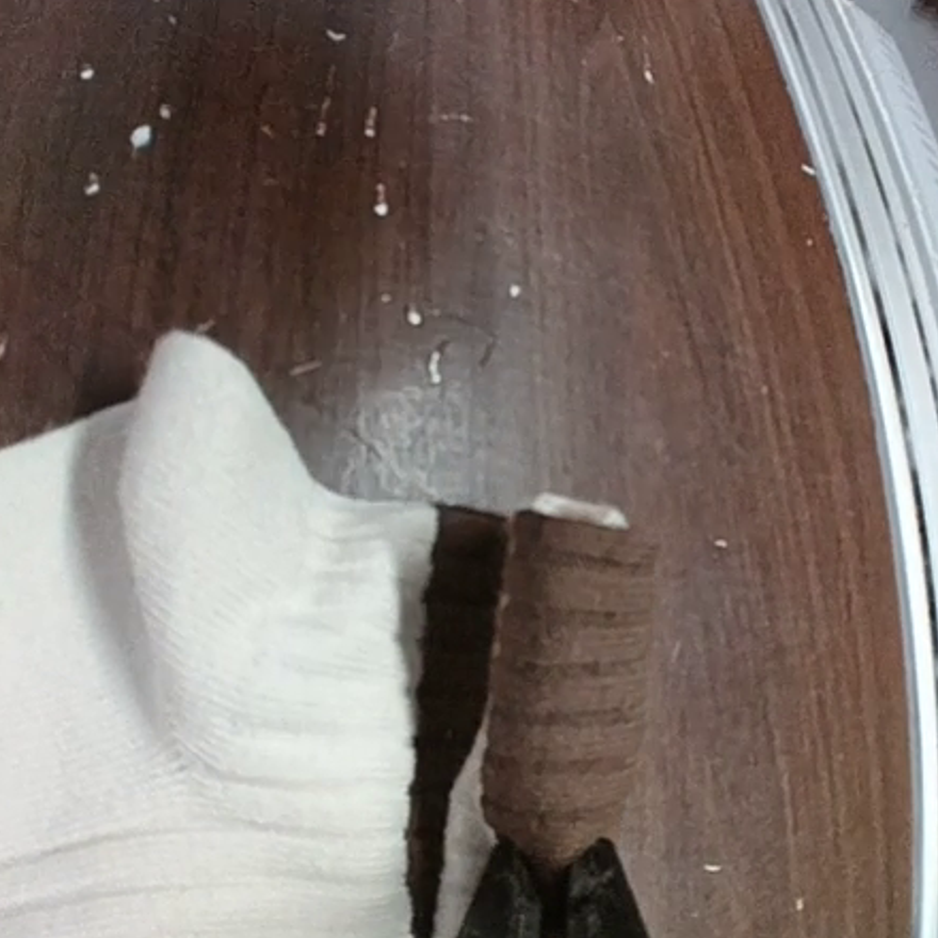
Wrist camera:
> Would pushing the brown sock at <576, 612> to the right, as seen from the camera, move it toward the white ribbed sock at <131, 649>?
No
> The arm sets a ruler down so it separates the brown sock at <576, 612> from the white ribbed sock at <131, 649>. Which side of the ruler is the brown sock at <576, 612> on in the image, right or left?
Right
